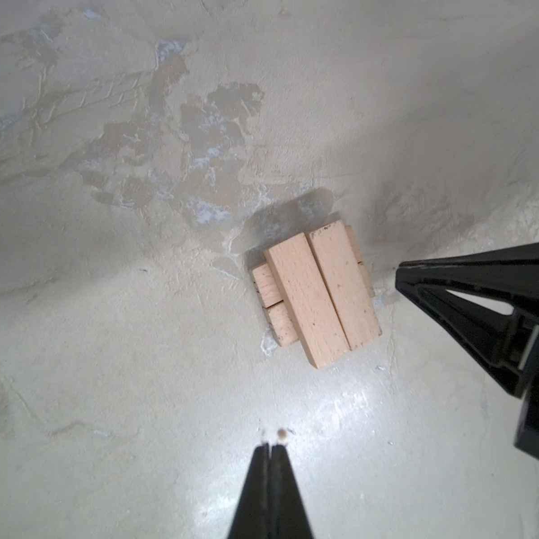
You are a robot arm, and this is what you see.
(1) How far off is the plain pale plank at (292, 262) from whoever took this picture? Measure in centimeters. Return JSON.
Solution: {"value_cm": 18.2}
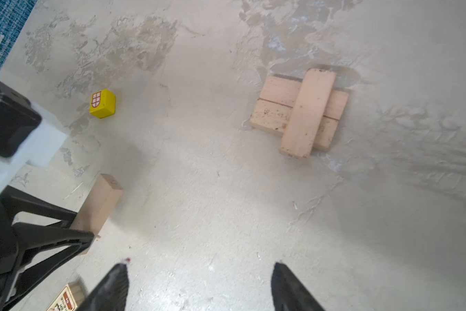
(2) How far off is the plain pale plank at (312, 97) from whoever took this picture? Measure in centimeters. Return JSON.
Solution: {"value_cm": 20.1}
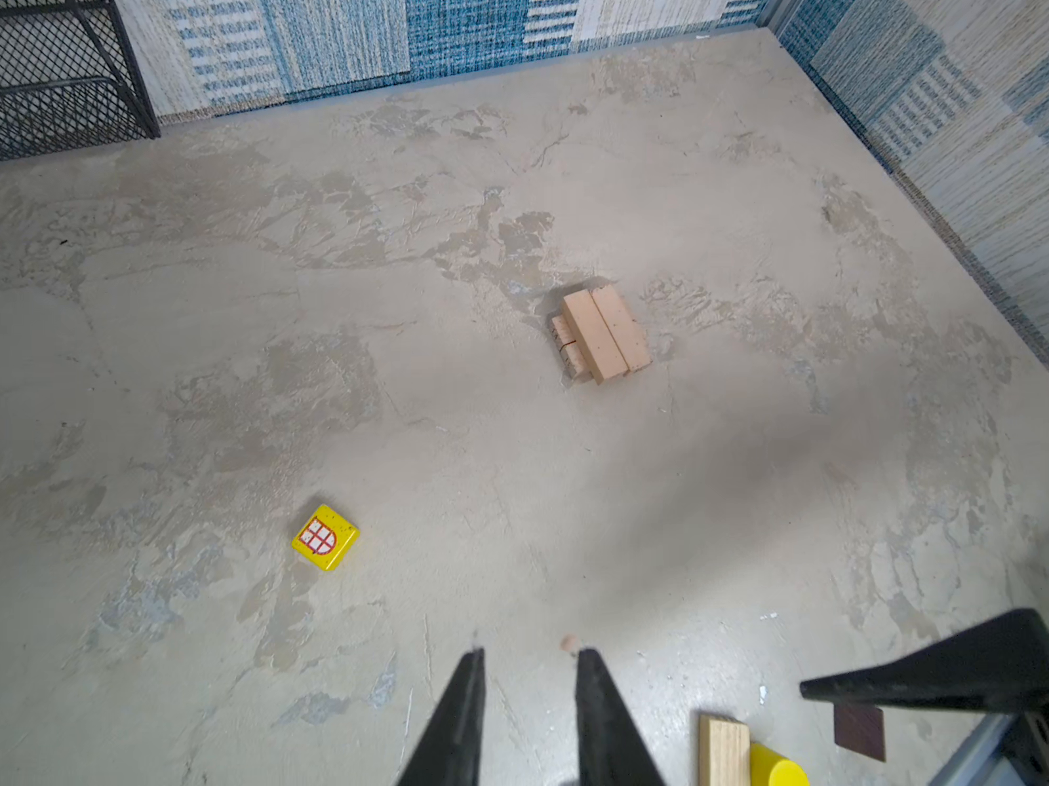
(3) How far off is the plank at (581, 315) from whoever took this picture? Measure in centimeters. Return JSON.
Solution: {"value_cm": 36.9}
